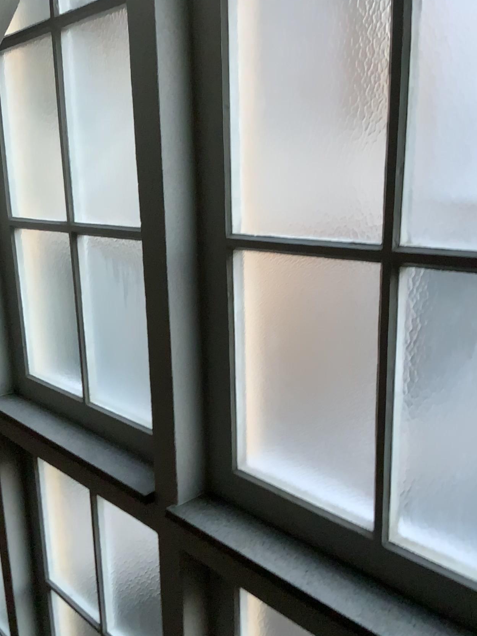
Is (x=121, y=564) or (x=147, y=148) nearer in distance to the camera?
(x=147, y=148)

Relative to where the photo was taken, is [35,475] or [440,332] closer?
[440,332]

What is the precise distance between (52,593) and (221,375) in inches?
99.2

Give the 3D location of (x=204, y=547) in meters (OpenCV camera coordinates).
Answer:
(-0.12, 0.83, 2.19)

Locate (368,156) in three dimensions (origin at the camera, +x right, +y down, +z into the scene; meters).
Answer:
(0.35, -0.43, 1.63)

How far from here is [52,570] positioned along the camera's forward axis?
391cm

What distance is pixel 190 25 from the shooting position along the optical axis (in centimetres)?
192

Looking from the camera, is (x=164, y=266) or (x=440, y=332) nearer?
(x=440, y=332)

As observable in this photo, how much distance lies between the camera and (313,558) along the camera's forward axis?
6.16 ft

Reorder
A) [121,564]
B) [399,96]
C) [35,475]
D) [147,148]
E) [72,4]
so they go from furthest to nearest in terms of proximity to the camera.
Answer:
[35,475] → [121,564] → [72,4] → [147,148] → [399,96]

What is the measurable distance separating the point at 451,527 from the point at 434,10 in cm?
130

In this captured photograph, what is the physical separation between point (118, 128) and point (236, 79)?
65 centimetres

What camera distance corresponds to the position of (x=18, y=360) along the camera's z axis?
3387 millimetres

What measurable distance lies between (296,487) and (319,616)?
0.40 metres

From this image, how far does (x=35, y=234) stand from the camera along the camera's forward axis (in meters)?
3.40

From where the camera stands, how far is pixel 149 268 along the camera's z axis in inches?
81.7

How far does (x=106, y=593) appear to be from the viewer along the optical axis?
3.29m

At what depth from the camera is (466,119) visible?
4.59ft

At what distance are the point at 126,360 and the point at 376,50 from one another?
5.23 ft

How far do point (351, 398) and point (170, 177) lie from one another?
0.91 m

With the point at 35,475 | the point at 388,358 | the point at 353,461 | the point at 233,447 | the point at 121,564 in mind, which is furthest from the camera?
the point at 35,475

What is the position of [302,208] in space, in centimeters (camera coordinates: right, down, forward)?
(19, -32, 180)

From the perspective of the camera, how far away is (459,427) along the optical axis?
1.55 m
